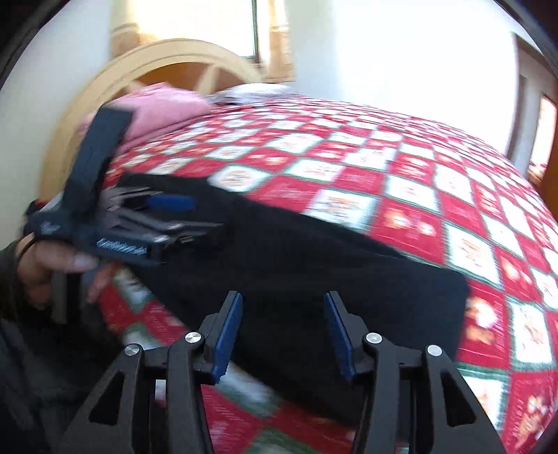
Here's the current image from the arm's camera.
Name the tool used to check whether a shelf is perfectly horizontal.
A spirit level
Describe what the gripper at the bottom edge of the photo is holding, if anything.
The gripper at the bottom edge isn't holding anything; its jaws are open.
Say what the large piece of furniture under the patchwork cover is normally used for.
Sleeping or resting
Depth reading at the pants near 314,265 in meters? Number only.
0.178
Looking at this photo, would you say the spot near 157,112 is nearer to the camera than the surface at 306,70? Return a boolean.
True
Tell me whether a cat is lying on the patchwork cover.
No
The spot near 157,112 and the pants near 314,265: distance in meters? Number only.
0.843
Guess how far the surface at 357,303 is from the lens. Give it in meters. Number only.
0.149
